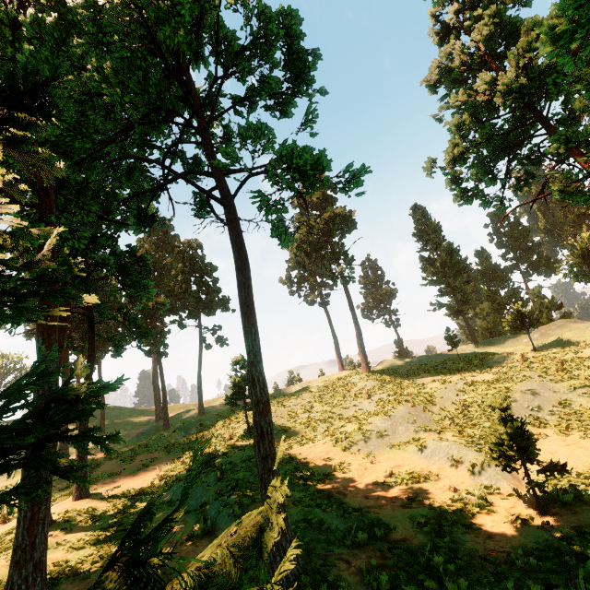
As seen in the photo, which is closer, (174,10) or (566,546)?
(174,10)

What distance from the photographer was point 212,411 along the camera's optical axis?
125 feet

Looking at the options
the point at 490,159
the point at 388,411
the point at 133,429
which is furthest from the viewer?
the point at 133,429

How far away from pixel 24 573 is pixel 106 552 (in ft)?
9.42

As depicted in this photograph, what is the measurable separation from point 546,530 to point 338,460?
30.9ft

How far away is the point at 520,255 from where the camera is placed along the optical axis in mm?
57469

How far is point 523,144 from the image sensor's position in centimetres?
1463

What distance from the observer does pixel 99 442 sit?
3785 mm

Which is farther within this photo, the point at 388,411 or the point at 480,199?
the point at 388,411

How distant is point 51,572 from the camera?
10047 millimetres

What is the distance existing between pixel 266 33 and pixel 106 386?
30.8 ft

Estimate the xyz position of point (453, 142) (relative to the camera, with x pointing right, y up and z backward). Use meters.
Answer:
(7.55, 7.29, -14.09)

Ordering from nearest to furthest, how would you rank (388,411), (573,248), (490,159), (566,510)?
1. (566,510)
2. (490,159)
3. (388,411)
4. (573,248)

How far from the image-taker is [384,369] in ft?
121

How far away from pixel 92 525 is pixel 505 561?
16464 millimetres

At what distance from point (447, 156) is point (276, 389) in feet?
216

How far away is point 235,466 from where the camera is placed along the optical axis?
15516mm

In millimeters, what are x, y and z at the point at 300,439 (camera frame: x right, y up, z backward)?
(436, -10507, -21484)

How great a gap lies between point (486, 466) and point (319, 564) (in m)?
8.24

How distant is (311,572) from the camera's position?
7336 millimetres

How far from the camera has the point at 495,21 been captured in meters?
14.2

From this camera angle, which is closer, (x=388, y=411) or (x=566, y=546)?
(x=566, y=546)

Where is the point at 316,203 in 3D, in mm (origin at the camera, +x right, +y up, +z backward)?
(2993, 12671, -40750)
